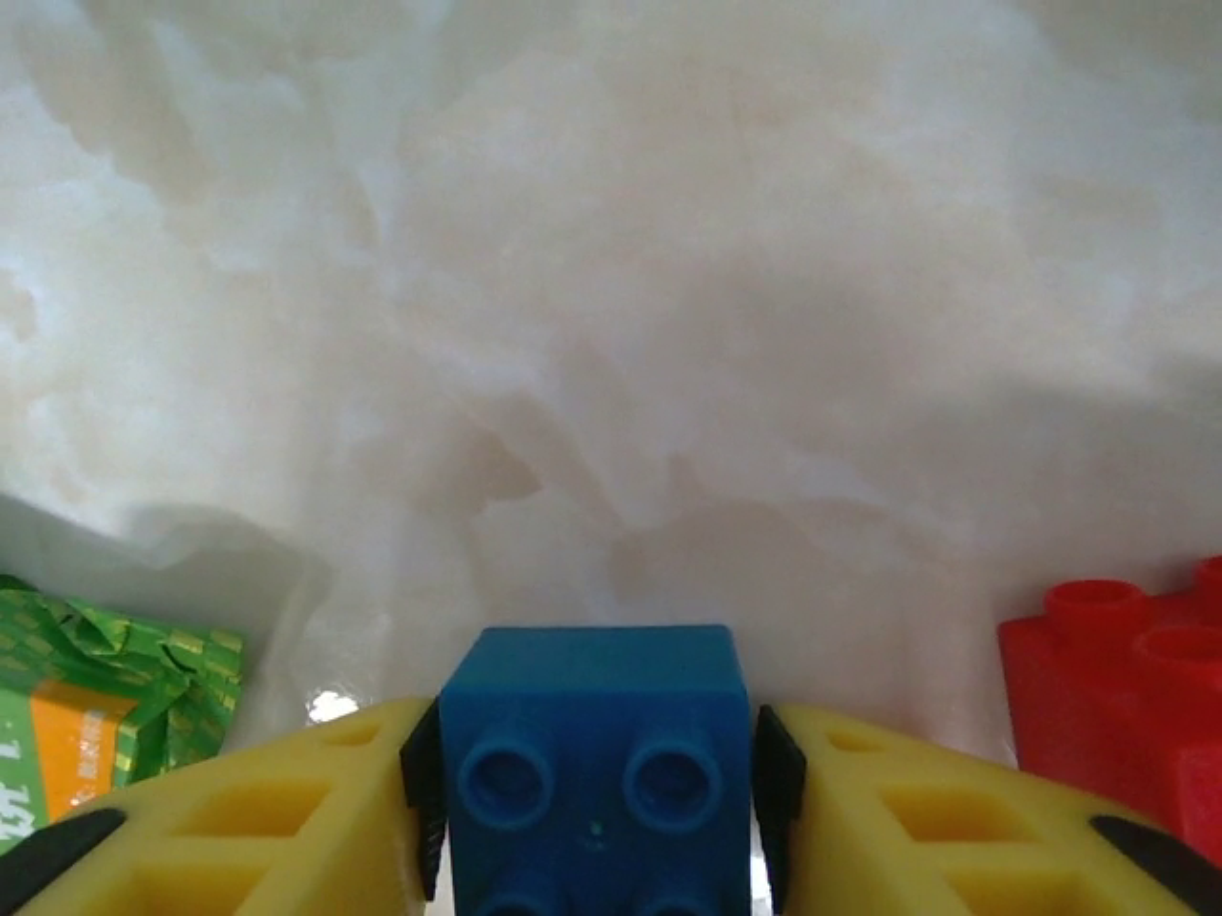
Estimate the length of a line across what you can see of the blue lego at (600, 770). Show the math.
Physical size ≈ 3.1 cm
Endpoints: (445, 770), (749, 770)
Apparent size = 749 − 445 = 304 px
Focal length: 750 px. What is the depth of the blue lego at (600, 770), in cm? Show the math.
Depth = focal length × physical size / apparent size = 750 × 3.1 / 304 = 7.6 cm
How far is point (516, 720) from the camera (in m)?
0.075
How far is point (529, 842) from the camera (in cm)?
7.6
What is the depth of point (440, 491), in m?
0.094
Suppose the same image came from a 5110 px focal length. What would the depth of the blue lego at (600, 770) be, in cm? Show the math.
Depth = focal length × physical size / apparent size = 5110 × 3.1 / 304 = 52.1 cm
